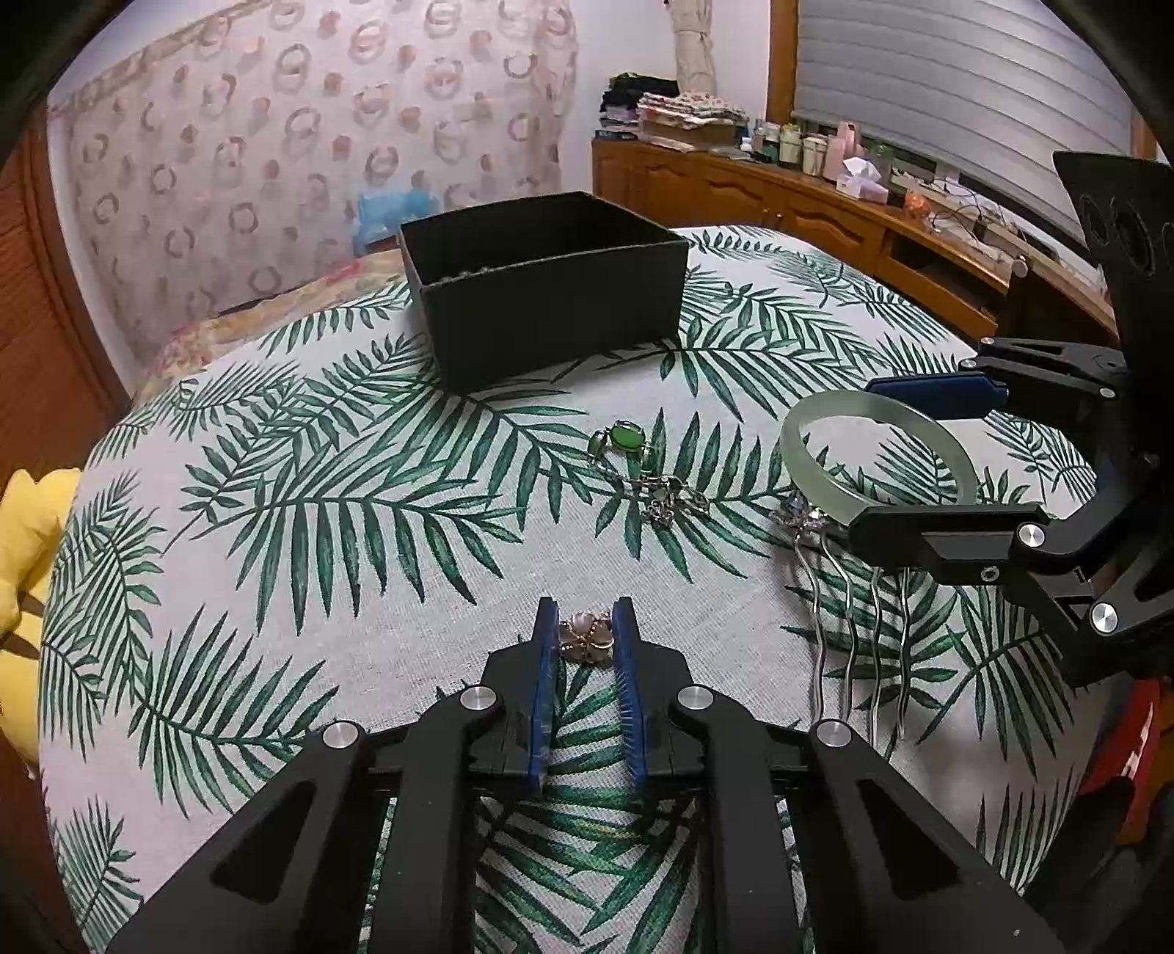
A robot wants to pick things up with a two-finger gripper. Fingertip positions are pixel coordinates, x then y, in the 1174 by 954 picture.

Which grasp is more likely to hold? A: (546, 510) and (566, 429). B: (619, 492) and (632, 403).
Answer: B

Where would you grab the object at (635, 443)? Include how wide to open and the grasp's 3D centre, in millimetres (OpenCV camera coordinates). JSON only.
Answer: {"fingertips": [[619, 480], [627, 410]], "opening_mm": 40, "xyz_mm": [15, -23, 176]}

